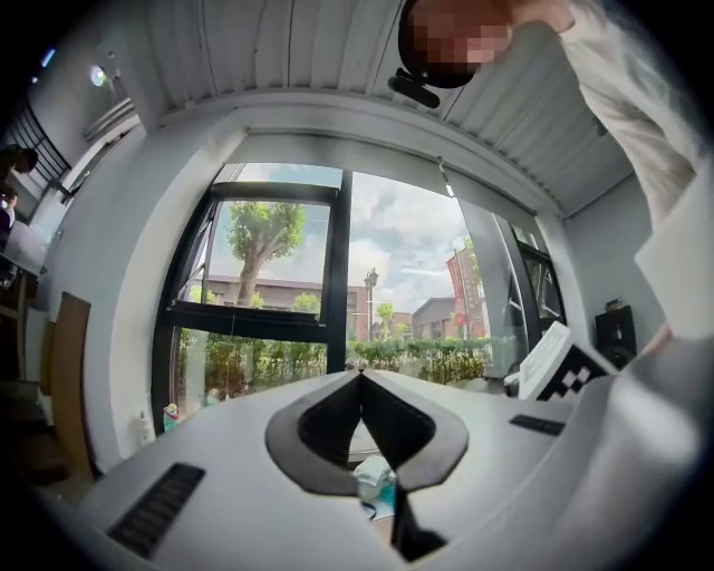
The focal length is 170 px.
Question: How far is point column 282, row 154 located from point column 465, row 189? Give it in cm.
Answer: 148.8

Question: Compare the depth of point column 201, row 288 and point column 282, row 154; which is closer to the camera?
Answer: point column 201, row 288

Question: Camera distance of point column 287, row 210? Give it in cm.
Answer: 92.9

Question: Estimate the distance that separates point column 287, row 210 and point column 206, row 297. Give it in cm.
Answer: 67.0

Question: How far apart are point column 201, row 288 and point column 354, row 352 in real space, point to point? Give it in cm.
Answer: 87.9

